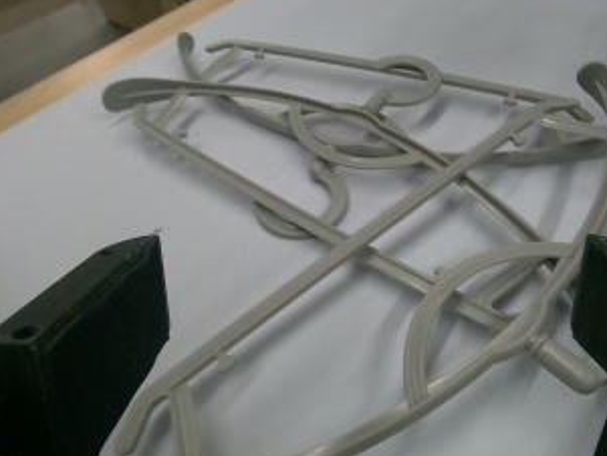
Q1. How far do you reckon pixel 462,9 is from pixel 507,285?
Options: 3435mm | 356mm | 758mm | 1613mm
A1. 356mm

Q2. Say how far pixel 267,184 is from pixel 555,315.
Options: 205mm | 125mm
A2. 205mm

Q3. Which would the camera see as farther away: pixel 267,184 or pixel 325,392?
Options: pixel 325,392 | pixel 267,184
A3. pixel 267,184

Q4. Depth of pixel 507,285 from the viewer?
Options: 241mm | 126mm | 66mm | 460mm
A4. 241mm

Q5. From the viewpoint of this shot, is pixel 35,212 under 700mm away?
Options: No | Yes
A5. Yes

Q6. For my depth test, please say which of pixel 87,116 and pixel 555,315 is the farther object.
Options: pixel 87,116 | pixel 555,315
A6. pixel 87,116

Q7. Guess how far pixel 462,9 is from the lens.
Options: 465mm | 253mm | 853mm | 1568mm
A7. 465mm

